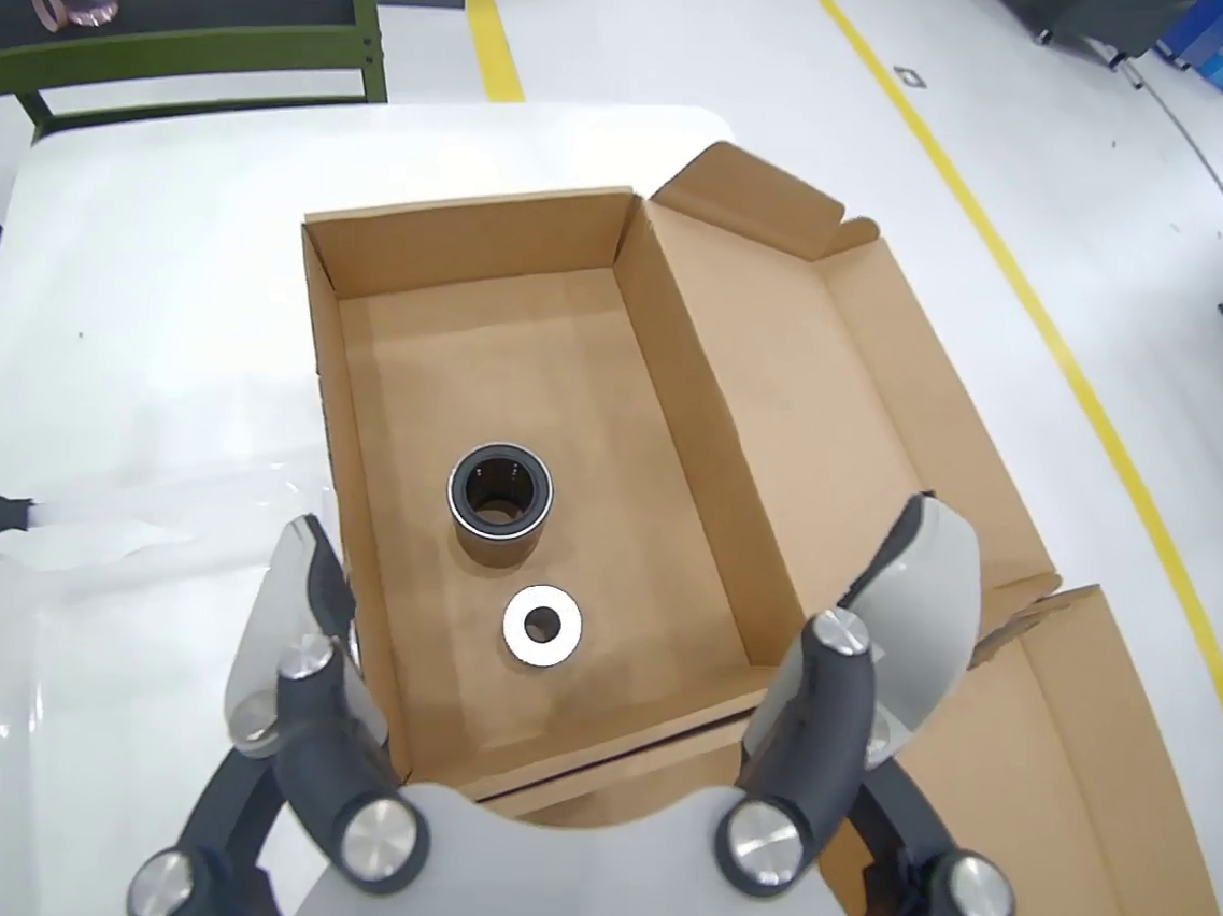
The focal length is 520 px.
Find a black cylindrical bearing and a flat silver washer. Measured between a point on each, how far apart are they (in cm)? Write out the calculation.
Black cylindrical bearing: at (500, 501), depth ~ 29.9 cm
Flat silver washer: at (540, 625), depth ~ 29.2 cm
Offset across the image ~ 7.4 cm
Depth offset = 29.9 - 29.2 = 0.7 cm
Distance = sqrt(offset across the image**2 + depth offset**2) = sqrt(7.4**2 + 0.7**2) = 7.4 cm
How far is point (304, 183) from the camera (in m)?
0.377
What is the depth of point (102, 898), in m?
0.222
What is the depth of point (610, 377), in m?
0.358
